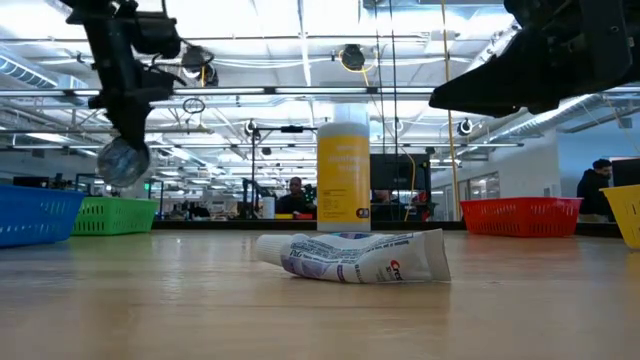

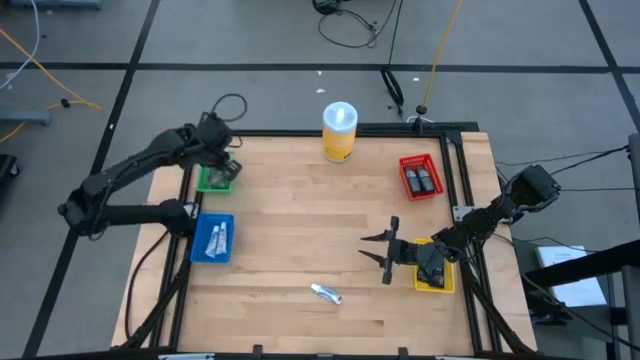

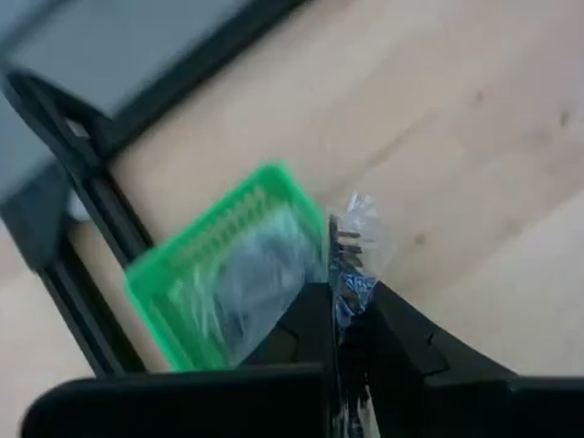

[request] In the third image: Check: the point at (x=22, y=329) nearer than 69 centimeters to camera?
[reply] Yes.
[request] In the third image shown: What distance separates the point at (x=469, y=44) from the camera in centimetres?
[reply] 25.5 centimeters.
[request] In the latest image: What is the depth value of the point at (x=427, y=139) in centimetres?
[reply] 25.4 centimeters.
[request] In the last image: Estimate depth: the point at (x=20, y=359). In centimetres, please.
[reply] 30.5 centimeters.
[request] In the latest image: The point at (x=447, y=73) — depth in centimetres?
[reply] 25.6 centimeters.
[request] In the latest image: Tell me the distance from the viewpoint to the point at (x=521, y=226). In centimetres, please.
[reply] 23.5 centimeters.
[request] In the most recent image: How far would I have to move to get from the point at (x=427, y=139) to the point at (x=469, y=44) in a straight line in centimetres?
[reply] 6.9 centimeters.
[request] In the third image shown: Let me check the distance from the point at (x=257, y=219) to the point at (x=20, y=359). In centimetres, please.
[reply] 22.2 centimeters.
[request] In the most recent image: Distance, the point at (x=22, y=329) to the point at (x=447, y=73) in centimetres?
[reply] 36.1 centimeters.
